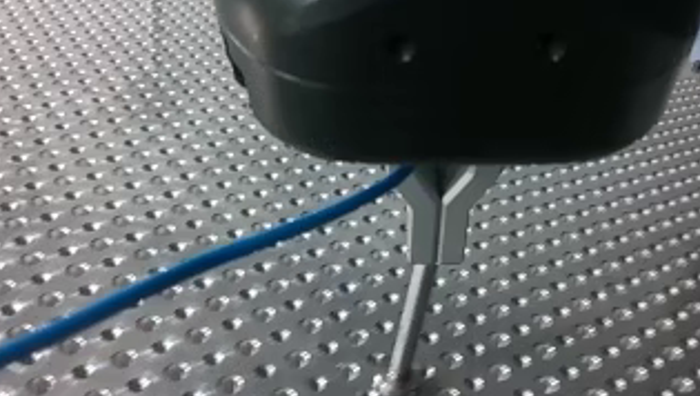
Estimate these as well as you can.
Between the spot at (152, 130) and the spot at (32, 179), the lens is nearest to the spot at (32, 179).
From the look of it, the spot at (205, 192) is 14 inches from the camera.
Of the spot at (307, 345) and the spot at (141, 63), the more remote from the camera is the spot at (141, 63).
In the depth comparison of the spot at (276, 352) and the spot at (172, 176), the closer one is the spot at (276, 352).
The distance from the spot at (32, 179) to the spot at (152, 130) is 3 inches.
